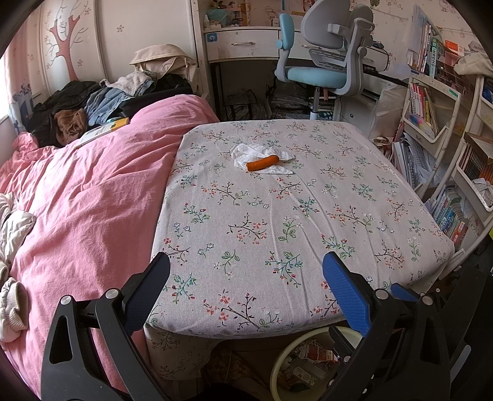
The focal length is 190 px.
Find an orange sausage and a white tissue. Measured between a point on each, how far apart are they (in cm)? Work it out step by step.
Orange sausage: pixel (254, 166), depth: about 34.1 cm
White tissue: pixel (243, 153), depth: about 37.0 cm
Offset across the image: about 3.6 cm
Depth offset = 37.0 - 34.1 = 2.9 cm
Straight-line distance = sqrt(offset across the image^2 + depth offset^2) = sqrt(3.6^2 + 2.9^2) = 4.6 cm
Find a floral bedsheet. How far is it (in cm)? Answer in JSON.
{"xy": [245, 240], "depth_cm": 24.5}
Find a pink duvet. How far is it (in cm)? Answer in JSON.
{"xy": [95, 198], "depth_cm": 24.7}
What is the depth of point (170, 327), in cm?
17.0
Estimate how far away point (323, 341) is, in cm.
35.1
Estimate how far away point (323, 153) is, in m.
0.385
